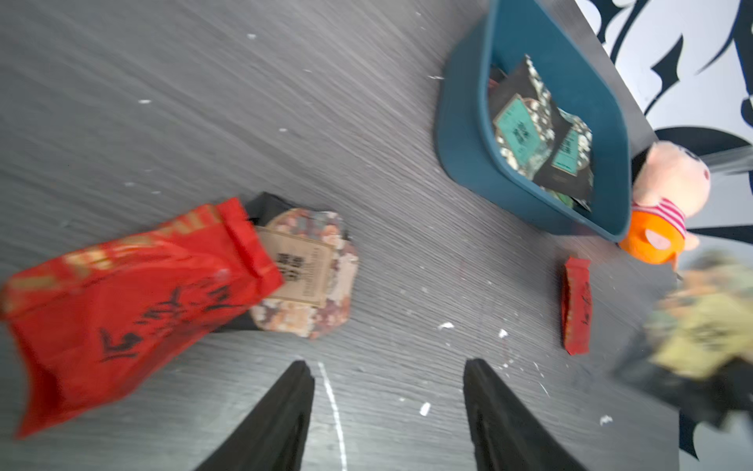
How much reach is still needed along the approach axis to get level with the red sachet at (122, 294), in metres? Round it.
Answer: 0.02 metres.
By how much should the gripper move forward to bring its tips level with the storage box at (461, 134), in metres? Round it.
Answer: 0.14 metres.
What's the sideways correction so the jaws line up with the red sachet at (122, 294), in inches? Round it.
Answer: Left: 4 inches.
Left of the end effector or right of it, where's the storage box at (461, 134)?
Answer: Right.
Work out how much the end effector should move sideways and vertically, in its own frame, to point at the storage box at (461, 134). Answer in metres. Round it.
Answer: Right: 0.06 metres / up: 0.06 metres.
